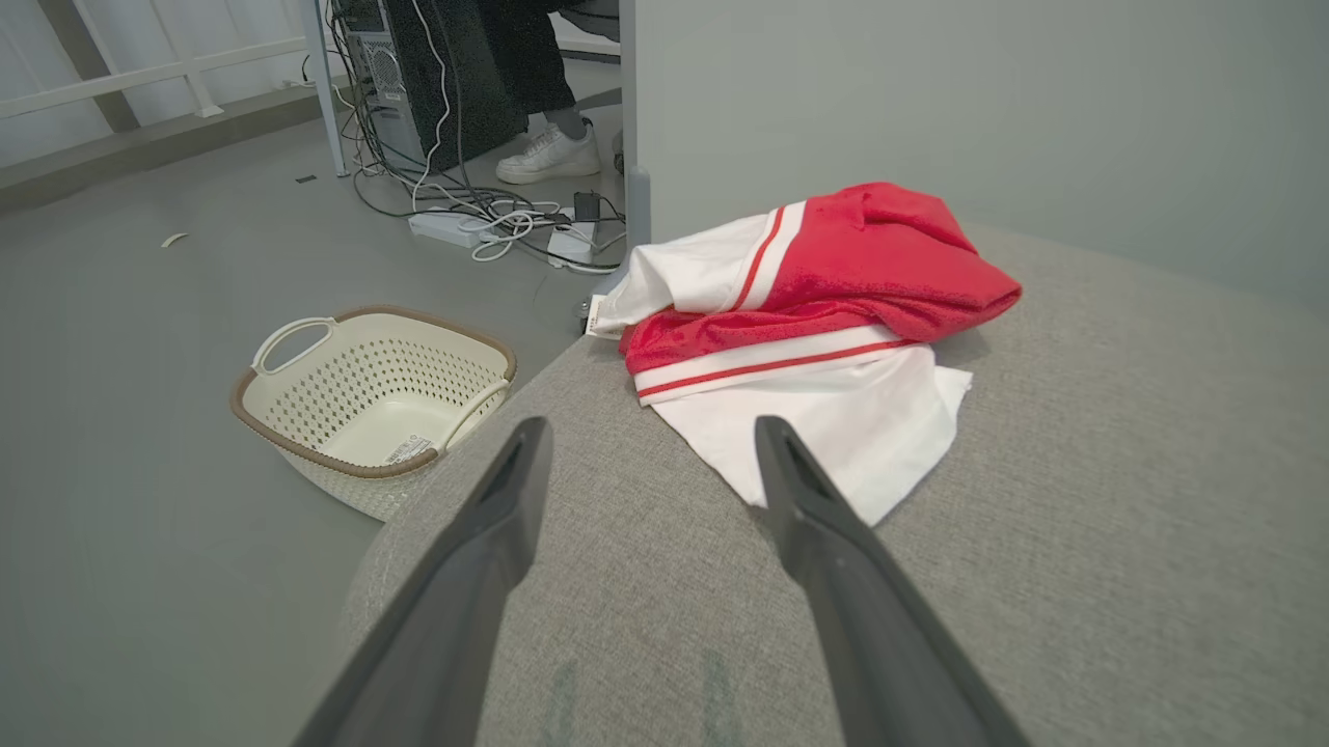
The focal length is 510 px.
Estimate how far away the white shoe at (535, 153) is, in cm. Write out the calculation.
Actual size ≈ 26.6 cm
Edges: (502, 158), (596, 145)
Size in pixels = √((596 − 502)² + (158 − 145)²) = 95 px
Distance from the camera = focal length × actual size / size in pixels = 510 × 26.6 / 95 = 142.8 cm
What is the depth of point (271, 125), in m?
1.718
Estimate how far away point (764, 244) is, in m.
0.239
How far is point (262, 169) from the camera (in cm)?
149.8
